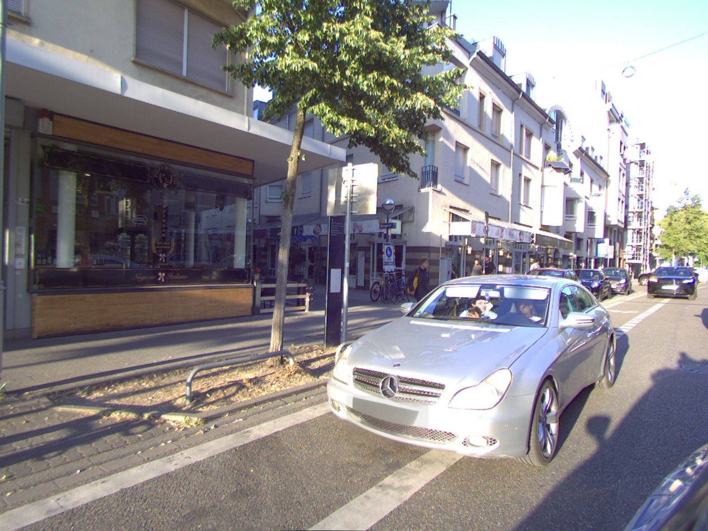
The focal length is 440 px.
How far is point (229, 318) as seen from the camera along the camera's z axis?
31.9ft

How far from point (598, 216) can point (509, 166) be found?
22247 millimetres

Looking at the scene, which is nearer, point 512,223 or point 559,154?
point 512,223

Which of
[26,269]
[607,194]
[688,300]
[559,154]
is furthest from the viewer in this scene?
[607,194]

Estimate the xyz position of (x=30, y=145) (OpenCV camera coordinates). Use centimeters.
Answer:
(-526, -188, 682)

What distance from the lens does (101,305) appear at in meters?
7.68

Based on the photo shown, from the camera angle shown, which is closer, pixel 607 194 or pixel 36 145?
pixel 36 145

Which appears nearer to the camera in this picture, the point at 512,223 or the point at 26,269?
the point at 26,269

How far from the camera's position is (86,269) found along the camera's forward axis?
347 inches

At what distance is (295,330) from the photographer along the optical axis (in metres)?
8.96

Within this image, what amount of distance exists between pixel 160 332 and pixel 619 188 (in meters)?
50.0

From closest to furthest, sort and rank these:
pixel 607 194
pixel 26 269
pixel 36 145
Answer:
pixel 36 145
pixel 26 269
pixel 607 194

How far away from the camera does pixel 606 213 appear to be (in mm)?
40602

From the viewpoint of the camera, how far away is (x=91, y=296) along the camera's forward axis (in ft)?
24.7

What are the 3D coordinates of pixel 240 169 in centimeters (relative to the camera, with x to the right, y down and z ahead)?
(-264, -216, 1007)

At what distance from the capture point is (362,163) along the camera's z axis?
679cm

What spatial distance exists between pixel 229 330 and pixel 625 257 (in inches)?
2374

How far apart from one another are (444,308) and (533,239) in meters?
19.4

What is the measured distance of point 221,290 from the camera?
9.71 m

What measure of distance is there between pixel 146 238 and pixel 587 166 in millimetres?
35847

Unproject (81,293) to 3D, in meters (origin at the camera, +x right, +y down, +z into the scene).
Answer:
(-4.78, 0.48, 7.40)

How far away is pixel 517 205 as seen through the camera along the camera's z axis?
25.1 metres

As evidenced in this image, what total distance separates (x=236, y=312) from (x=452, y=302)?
5.85 m
